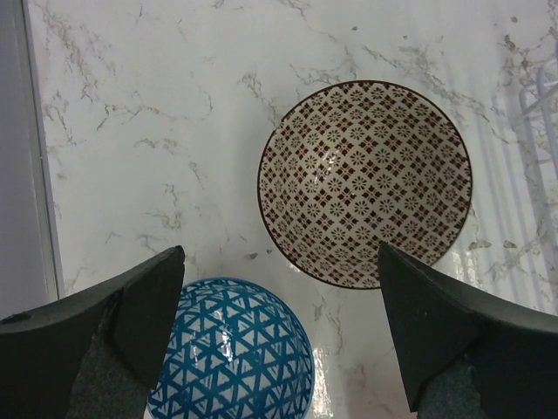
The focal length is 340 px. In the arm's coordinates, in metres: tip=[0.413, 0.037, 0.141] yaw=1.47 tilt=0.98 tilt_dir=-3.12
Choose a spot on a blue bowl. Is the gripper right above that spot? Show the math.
Blue bowl: at (239, 362)
Going straight down, the gripper lands at: (295, 250)
Gap right in the picture ≈ -0.028 m
Gap up in the picture ≈ -0.058 m
Picture right, in the arm's axes = (cos(yaw), sin(yaw)) = (cos(1.47), sin(1.47)) = (0.101, 0.995)
Picture up, in the arm's axes = (-sin(yaw), cos(yaw)) = (-0.995, 0.101)
Move = gap right × picture right + gap up × picture up = -0.028 × (0.101, 0.995) + (-0.058) × (-0.995, 0.101) = (0.055, -0.034) m
Target = tip + move = (0.413, 0.037) + (0.055, -0.034) = (0.468, 0.003) m
Length of the move = √(0.055² + (-0.034)²) = 0.065 m
Lined up (within 0.02 m)? 0.065 ≥ 0.02, so no
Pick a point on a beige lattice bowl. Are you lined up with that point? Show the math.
Beige lattice bowl: at (364, 165)
Going straight down, the gripper lands at: (295, 250)
Gap right in the picture ≈ 0.042 m
Gap up in the picture ≈ 0.058 m
Picture right, in the arm's axes = (cos(yaw), sin(yaw)) = (cos(1.47), sin(1.47)) = (0.101, 0.995)
Picture up, in the arm's axes = (-sin(yaw), cos(yaw)) = (-0.995, 0.101)
Move = gap right × picture right + gap up × picture up = 0.042 × (0.101, 0.995) + 0.058 × (-0.995, 0.101) = (-0.053, 0.048) m
Target = tip + move = (0.413, 0.037) + (-0.053, 0.048) = (0.360, 0.085) m
Length of the move = √((-0.053)² + 0.048²) = 0.072 m
Lined up (within 0.02 m)? 0.072 ≥ 0.02, so no
